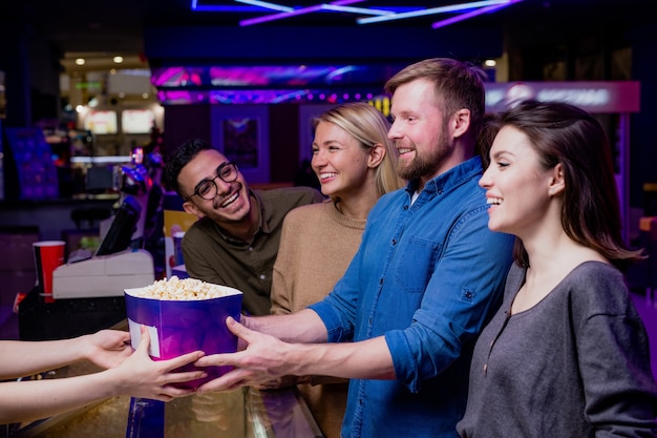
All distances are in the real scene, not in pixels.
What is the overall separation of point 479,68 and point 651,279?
662 centimetres

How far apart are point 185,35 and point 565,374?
1084 cm

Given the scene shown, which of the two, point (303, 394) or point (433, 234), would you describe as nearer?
point (433, 234)

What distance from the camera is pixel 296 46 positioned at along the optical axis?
38.6 ft

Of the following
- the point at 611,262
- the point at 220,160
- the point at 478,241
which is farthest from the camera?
the point at 220,160

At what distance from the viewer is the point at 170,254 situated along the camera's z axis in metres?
3.64

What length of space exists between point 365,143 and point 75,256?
174cm

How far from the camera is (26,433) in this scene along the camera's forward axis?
212 cm

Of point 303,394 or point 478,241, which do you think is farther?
point 303,394

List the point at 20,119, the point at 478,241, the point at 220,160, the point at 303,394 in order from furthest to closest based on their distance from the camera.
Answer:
the point at 20,119 > the point at 220,160 > the point at 303,394 > the point at 478,241

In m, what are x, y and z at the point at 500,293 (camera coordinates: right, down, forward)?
(0.40, 0.18, 1.82)

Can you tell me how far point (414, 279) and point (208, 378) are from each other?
56cm

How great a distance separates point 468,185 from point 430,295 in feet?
1.08

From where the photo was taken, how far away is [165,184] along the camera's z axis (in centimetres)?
489

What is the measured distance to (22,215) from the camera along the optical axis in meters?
9.15

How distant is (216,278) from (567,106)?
173 cm

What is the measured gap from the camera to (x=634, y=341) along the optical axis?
1412 millimetres

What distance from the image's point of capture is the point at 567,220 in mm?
1557

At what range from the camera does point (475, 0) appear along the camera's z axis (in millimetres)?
9750

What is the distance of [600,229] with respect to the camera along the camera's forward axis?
1.54 metres

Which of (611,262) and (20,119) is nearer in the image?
(611,262)

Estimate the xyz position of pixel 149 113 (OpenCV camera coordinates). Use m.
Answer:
(-4.23, -2.48, 18.25)

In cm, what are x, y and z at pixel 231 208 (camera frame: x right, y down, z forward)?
(-37, -4, 294)
